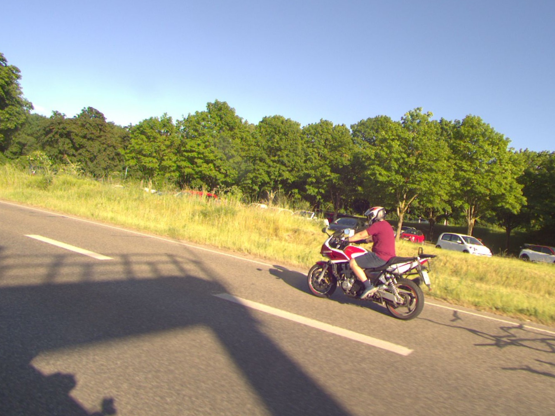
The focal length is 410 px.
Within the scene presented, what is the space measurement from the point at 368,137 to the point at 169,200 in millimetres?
38738

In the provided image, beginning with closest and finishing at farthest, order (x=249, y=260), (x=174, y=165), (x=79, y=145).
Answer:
(x=249, y=260), (x=174, y=165), (x=79, y=145)

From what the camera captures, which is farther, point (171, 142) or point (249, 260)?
point (171, 142)

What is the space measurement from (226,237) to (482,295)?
7.59 m

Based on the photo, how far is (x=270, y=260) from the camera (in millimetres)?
10903

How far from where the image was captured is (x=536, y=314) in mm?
7284

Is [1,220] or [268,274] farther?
[1,220]

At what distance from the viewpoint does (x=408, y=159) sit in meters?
34.3

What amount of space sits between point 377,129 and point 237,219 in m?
43.0

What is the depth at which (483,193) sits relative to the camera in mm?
33208

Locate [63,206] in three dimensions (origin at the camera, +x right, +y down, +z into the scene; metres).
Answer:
(-8.91, -0.09, 18.19)

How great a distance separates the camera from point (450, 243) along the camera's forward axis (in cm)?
2354

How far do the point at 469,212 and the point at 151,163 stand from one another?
38.5m

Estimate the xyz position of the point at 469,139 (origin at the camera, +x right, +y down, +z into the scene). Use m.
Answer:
(17.85, -6.12, 36.05)

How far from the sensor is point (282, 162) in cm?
4401

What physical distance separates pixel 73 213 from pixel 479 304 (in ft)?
49.3

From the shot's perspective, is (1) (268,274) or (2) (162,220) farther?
(2) (162,220)

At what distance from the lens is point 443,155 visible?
31.6 meters

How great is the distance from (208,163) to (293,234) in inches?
1401

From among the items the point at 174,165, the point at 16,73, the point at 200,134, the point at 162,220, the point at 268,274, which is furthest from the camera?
the point at 174,165

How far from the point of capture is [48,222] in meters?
13.5

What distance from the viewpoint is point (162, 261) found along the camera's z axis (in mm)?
8913

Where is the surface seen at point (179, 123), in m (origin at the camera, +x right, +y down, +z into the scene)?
(-13.27, -11.23, 57.67)
